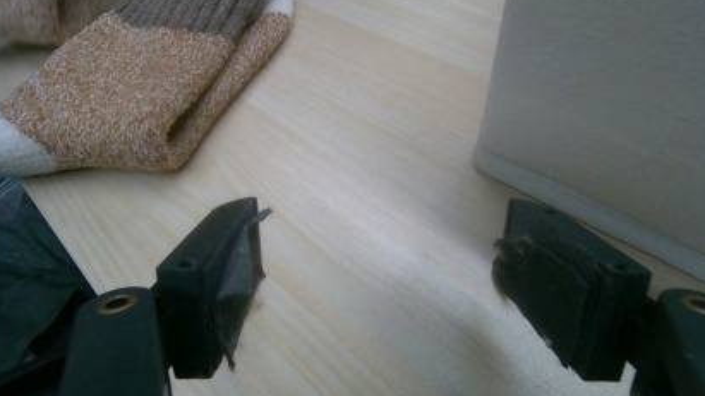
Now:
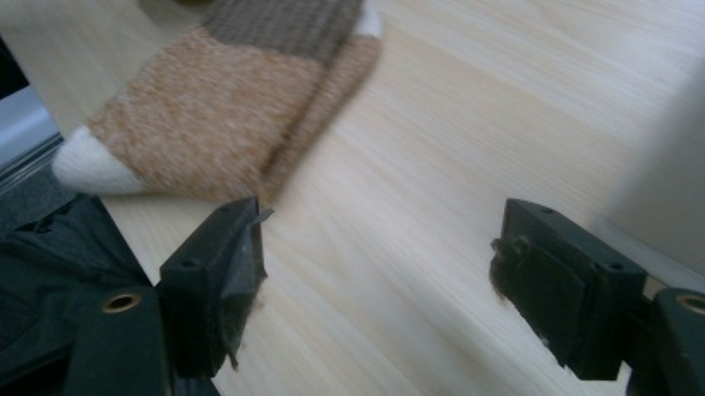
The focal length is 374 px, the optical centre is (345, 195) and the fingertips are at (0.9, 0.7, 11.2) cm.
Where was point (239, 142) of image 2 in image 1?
[144, 109]
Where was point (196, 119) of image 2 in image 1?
[106, 94]
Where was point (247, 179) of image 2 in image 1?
[152, 141]
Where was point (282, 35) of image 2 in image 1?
[191, 14]
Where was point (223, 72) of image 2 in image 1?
[134, 52]
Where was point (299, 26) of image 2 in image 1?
[207, 5]
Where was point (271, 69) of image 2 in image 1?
[180, 45]
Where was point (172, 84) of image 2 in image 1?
[83, 66]
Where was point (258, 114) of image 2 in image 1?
[164, 84]
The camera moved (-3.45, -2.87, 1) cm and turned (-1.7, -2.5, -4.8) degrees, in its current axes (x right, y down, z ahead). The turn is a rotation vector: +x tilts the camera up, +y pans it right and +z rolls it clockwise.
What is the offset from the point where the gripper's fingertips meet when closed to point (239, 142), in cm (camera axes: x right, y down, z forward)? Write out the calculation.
Match in image 1: (144, 109)
Lens distortion: small
Without the rotation = (144, 109) rotated by (1.7, 2.5, 4.8) degrees = (171, 84)
Shift in x = 171 - 239 = -68 px
Pixels from centre = 171 - 345 = -174 px
Depth = (focal length × move right - pixels from centre × move ahead) / shift = (374 × (-3.45) - (-174) × 1) / (-68) = (-1290.3 - (-174)) / (-68) = -1116.3 / (-68) = 16.4 cm
Right of the camera = (x - centre x) × depth / focal length = (239 - 345) × 16.4 / 374 = -4.6 cm
Down from the camera = (y - centre y) × depth / focal length = (142 - 195) × 16.4 / 374 = -2.3 cm
From the fingertips = (right, down, depth) - fingertips = (-4.6, -2.3, 16.4) - (0.9, 0.7, 11.2) = (-5.5, -3.0, 5.2) cm
Would the fingertips close on that exact spot? no
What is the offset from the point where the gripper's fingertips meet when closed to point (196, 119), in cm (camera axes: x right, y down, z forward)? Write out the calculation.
Match in image 1: (106, 94)
Lens distortion: small
Without the rotation = (106, 94) rotated by (1.7, 2.5, 4.8) degrees = (136, 66)
Shift in x = 136 - 196 = -60 px
Pixels from centre = 136 - 345 = -209 px
Depth = (focal length × move right - pixels from centre × move ahead) / shift = (374 × (-3.45) - (-209) × 1) / (-60) = (-1290.3 - (-209)) / (-60) = -1081.3 / (-60) = 18.0 cm
Right of the camera = (x - centre x) × depth / focal length = (196 - 345) × 18.0 / 374 = -7.2 cm
Down from the camera = (y - centre y) × depth / focal length = (119 - 195) × 18.0 / 374 = -3.7 cm
From the fingertips = (right, down, depth) - fingertips = (-7.2, -3.7, 18.0) - (0.9, 0.7, 11.2) = (-8.1, -4.4, 6.8) cm
Would the fingertips close on that exact spot? no
